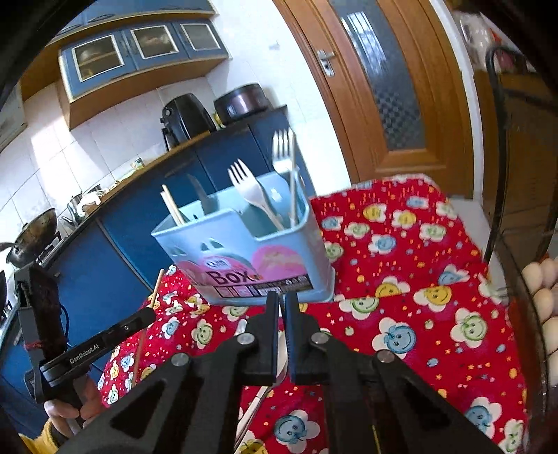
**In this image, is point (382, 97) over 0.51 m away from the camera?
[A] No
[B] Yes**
[B] Yes

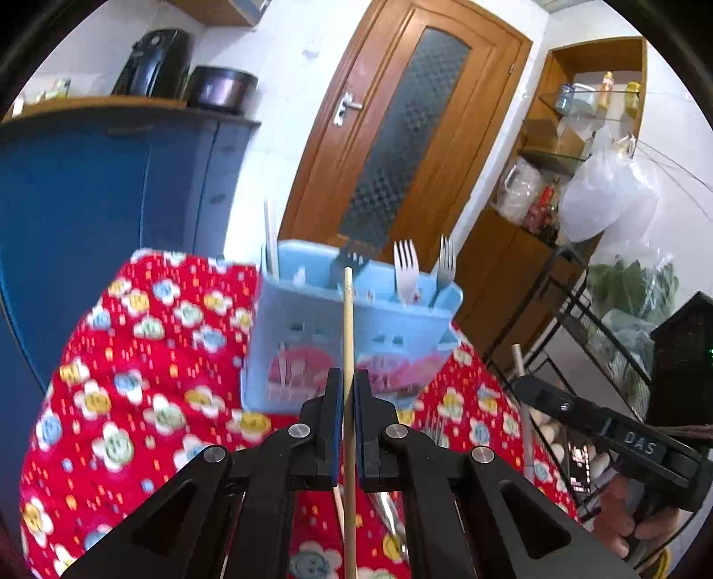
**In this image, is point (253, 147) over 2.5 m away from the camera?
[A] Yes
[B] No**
[B] No

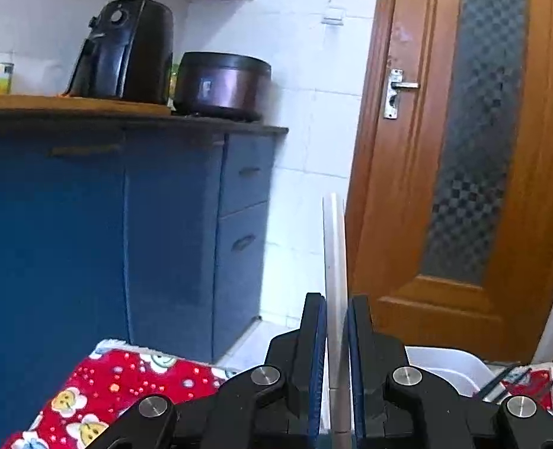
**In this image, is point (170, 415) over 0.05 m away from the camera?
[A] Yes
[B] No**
[A] Yes

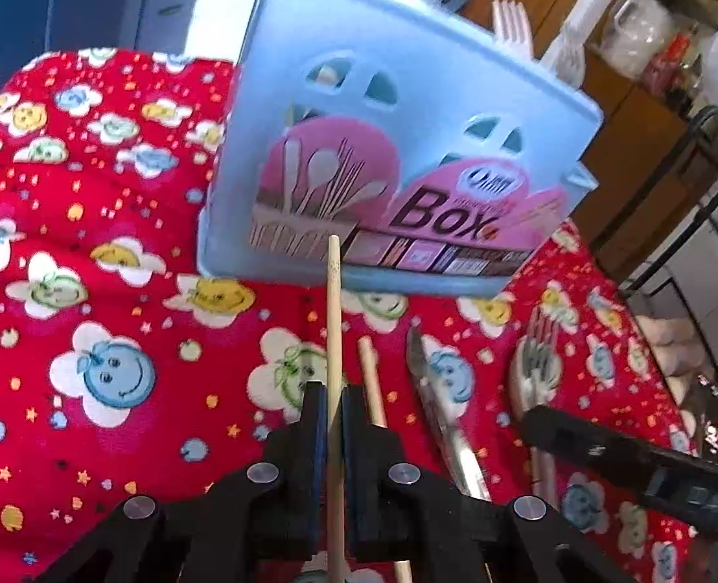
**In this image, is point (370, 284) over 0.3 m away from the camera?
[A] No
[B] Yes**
[A] No

